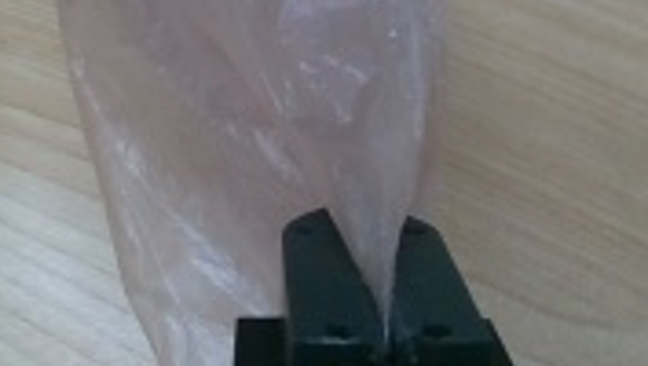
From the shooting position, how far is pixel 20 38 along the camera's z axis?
20.1 centimetres

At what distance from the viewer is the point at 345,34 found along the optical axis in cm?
14.4

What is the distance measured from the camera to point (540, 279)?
0.154 m

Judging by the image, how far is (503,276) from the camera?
0.155 metres

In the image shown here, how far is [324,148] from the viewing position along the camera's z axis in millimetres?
130

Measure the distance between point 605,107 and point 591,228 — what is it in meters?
0.032

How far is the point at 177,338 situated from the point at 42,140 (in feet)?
0.218

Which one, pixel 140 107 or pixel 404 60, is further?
pixel 140 107

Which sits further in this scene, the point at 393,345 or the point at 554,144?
the point at 554,144

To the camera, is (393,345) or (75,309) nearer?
(393,345)

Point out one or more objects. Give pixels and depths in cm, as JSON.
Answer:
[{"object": "bag", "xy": [261, 20], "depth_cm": 15.0}]

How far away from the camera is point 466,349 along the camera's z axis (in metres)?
0.078

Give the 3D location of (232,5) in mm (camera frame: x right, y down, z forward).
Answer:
(-18, -34, 155)

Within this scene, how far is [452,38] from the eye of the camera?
193mm

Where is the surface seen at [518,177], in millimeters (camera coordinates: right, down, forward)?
(40, -1, 169)

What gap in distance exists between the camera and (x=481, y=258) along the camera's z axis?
0.518 ft

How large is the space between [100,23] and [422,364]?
0.131 m

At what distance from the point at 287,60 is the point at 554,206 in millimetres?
63
